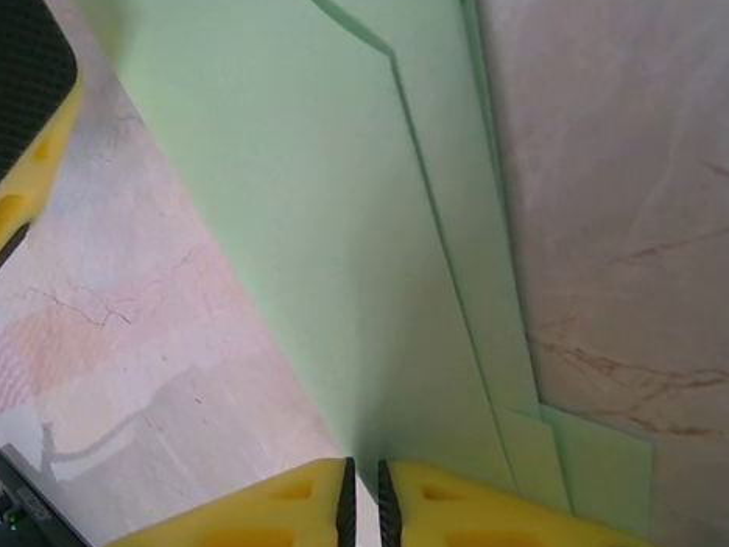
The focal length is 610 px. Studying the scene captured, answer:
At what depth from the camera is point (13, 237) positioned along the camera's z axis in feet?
0.333

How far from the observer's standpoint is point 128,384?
16.7 centimetres

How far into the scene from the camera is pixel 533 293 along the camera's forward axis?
0.063m

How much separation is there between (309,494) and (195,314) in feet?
0.178

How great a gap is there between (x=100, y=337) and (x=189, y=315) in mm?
60

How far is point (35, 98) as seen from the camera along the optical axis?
0.257 ft

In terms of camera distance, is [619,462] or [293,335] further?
[293,335]

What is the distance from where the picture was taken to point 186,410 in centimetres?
14.4

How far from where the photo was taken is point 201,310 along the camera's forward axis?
0.119m

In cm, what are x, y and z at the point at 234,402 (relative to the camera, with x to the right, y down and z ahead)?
(-2.6, 2.6, 12.4)

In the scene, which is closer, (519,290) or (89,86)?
(519,290)

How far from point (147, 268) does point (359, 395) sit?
6.2 cm

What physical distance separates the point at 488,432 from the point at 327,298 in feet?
0.093

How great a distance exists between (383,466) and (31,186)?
66mm

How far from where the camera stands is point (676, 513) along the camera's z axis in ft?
0.203

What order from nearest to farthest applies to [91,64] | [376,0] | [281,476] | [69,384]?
[376,0] < [281,476] < [91,64] < [69,384]

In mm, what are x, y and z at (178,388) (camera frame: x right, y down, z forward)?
(-43, 27, 143)

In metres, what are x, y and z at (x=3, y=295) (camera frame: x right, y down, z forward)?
(-0.139, 0.008, 0.234)

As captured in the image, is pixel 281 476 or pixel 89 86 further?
pixel 89 86

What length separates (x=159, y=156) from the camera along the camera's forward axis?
10.7 cm

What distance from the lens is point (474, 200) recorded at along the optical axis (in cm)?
6.3

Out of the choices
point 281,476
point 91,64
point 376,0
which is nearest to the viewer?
point 376,0

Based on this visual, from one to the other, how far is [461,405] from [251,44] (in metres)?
0.053
